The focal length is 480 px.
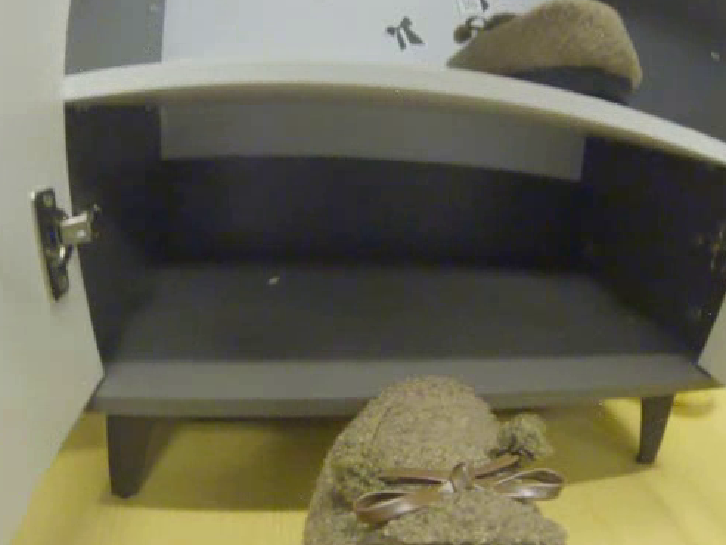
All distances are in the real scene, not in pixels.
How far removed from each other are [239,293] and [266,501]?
0.19 meters

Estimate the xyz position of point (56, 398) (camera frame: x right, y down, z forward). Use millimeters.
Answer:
(-150, 65, 188)

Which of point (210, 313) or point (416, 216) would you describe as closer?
point (210, 313)

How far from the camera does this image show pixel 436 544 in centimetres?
11.4

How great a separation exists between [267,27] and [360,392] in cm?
44.4

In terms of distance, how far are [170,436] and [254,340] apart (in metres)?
0.14

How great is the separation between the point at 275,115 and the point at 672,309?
0.44 metres

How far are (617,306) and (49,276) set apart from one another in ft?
1.54

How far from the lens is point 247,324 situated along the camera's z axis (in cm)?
32.1

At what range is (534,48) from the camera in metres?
0.27

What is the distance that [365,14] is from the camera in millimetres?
461

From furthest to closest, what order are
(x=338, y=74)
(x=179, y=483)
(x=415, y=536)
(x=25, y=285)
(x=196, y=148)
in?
(x=196, y=148) > (x=179, y=483) > (x=338, y=74) > (x=25, y=285) > (x=415, y=536)

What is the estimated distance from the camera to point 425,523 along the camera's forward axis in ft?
0.40

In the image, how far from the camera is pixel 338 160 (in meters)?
0.48

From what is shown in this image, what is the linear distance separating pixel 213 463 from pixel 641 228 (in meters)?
0.47

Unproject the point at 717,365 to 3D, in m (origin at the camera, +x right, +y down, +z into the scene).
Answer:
(0.293, 0.069, 0.300)

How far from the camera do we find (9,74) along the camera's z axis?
144 millimetres

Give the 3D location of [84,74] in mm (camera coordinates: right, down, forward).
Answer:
(-138, -126, 198)

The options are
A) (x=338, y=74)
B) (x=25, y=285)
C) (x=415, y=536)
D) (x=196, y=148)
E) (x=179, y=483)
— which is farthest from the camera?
(x=196, y=148)

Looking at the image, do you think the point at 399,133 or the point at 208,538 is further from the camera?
the point at 399,133

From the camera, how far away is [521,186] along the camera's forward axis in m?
0.52

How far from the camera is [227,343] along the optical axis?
29.3 cm

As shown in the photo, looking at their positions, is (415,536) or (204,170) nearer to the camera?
(415,536)
